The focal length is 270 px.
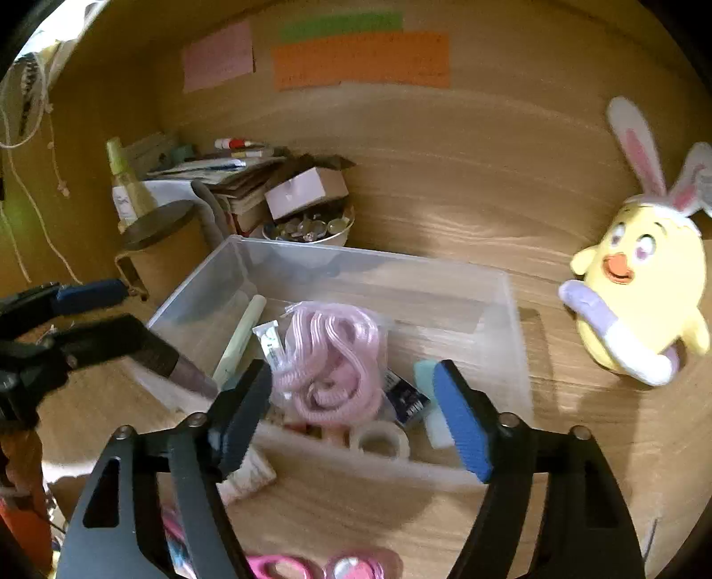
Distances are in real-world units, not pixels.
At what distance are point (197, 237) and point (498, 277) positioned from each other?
0.932 ft

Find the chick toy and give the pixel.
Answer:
(636, 297)

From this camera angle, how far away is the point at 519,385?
128 millimetres

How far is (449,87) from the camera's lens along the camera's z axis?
0.207 meters

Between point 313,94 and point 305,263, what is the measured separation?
20.9cm

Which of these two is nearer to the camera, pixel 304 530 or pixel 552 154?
pixel 304 530

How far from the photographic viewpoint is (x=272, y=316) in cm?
27.5

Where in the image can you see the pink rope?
(331, 366)

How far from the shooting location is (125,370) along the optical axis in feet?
0.724

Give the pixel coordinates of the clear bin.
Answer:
(511,320)

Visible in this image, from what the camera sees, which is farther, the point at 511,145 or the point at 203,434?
the point at 511,145

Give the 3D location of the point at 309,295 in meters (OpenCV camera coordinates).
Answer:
(-0.042, -0.001, 0.272)

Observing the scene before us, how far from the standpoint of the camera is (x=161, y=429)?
0.178 meters

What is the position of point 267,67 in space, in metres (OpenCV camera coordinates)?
(-0.105, -0.286, 0.244)

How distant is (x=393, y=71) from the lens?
8.47 inches

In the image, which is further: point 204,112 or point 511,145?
point 204,112

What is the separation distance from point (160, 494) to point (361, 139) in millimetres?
403

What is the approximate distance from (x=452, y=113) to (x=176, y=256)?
1.030 feet

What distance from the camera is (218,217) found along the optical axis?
0.272m

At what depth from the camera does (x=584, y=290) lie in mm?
184
